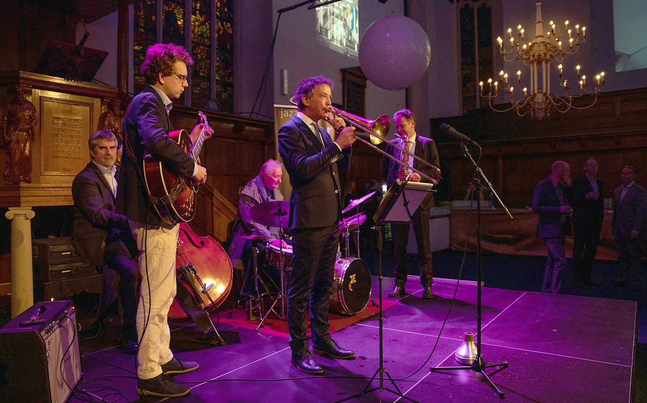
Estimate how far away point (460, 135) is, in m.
2.834
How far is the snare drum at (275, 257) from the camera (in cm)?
412.1
